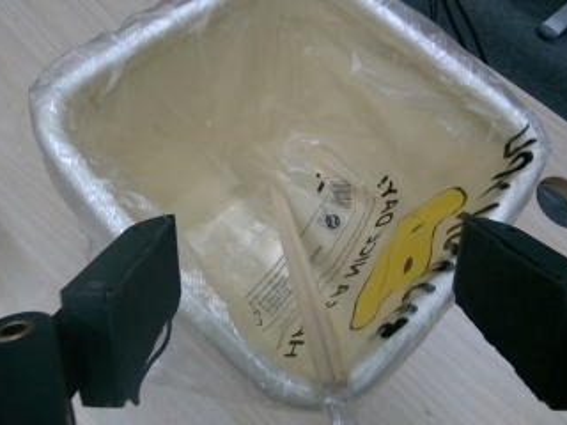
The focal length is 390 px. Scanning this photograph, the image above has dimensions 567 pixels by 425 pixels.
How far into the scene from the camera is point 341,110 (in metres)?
0.241

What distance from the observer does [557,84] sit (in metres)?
1.084

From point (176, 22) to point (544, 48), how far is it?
4.361ft

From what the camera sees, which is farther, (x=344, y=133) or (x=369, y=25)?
(x=344, y=133)

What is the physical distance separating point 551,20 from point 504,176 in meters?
1.341

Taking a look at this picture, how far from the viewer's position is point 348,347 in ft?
0.431

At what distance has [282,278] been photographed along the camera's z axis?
26.3 cm

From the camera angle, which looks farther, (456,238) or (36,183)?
(36,183)

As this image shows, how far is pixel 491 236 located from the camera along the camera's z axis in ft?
0.276

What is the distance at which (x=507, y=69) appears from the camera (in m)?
1.085

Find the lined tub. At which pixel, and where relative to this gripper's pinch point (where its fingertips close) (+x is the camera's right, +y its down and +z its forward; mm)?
(110, 213), offset (-65, -6, 14)

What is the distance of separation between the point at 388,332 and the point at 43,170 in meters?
0.274

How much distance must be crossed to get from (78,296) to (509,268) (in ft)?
0.265

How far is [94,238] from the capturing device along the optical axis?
0.141m

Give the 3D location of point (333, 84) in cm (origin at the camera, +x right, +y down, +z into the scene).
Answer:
(3.0, -7.6, 22.9)

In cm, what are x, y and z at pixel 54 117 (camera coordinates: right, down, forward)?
(-8.1, -3.3, 13.4)

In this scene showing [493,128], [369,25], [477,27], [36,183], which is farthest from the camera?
[477,27]

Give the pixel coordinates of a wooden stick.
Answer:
(307, 284)

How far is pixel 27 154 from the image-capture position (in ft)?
0.937
